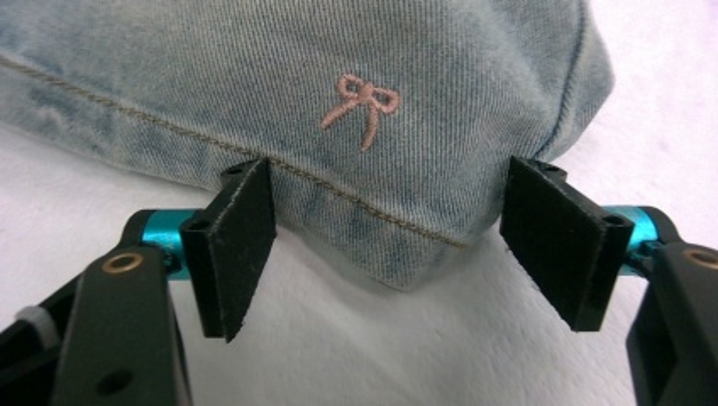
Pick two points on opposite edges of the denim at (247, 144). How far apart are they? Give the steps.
Physical size: about 14.0 cm
Edge pixels: (60, 144), (571, 144)
Size in the image = 571 - 60 = 511 px
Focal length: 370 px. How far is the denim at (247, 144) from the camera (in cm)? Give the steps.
Depth = focal length * physical size / size in the image = 370 * 14.0 / 511 = 10.1 cm
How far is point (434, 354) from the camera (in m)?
0.10
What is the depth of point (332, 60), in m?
0.09
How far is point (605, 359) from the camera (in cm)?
9.7
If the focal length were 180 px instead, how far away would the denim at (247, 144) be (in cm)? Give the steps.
Depth = focal length * physical size / size in the image = 180 * 14.0 / 511 = 4.9 cm
